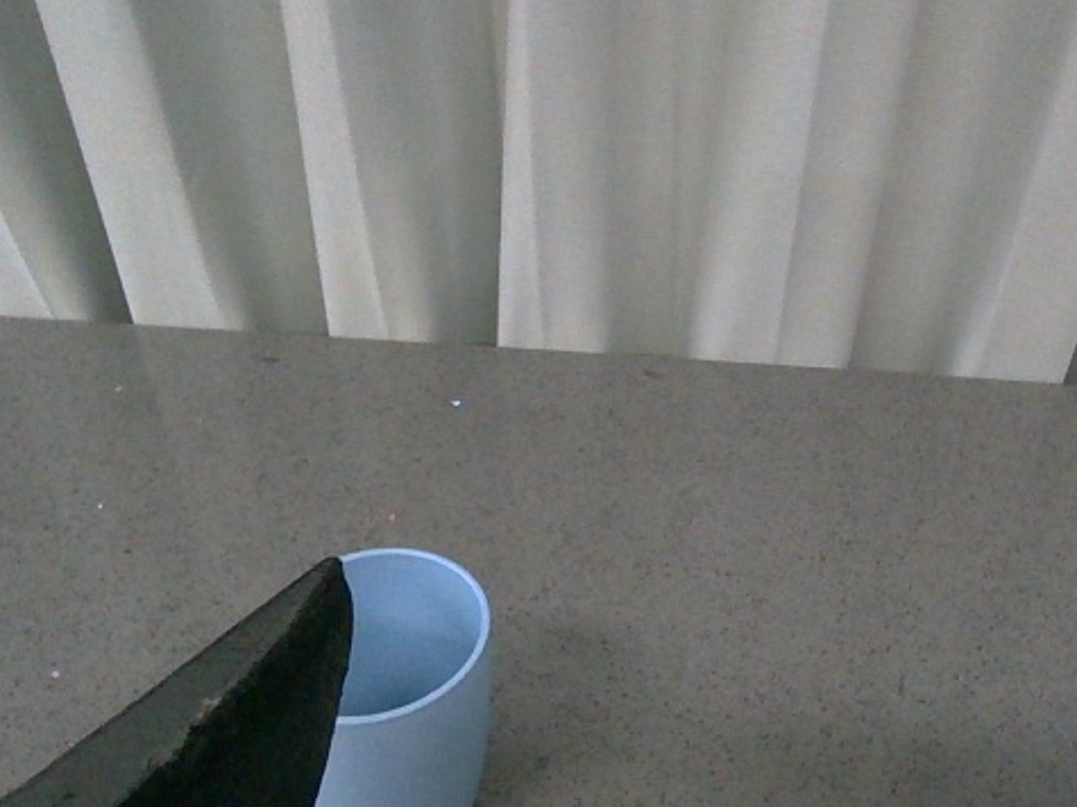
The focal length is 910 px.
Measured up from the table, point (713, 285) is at 0.066 metres.
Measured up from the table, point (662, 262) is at 0.075 metres.
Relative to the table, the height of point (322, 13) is 0.252 metres.
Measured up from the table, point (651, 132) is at 0.174 metres.
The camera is 0.326 metres above the table.
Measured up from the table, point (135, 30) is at 0.238 metres.
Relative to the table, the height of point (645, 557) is 0.000 metres.
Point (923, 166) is 0.159 metres above the table.
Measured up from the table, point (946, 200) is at 0.134 metres.
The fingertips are 0.256 metres off the table.
